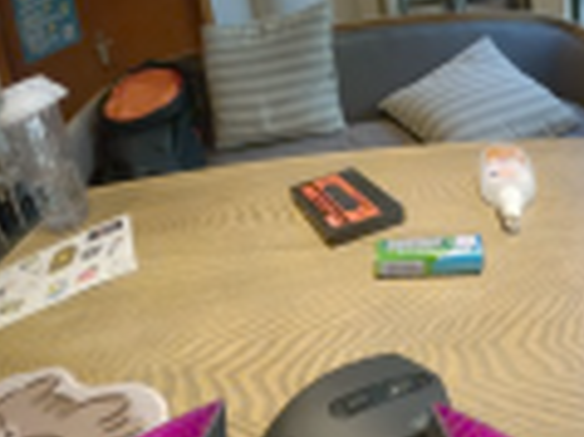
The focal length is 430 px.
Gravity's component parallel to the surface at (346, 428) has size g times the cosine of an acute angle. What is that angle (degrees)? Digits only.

78

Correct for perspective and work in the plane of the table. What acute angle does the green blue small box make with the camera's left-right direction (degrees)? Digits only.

14

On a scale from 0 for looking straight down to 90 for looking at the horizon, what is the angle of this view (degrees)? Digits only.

62

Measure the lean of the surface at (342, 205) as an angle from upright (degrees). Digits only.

90

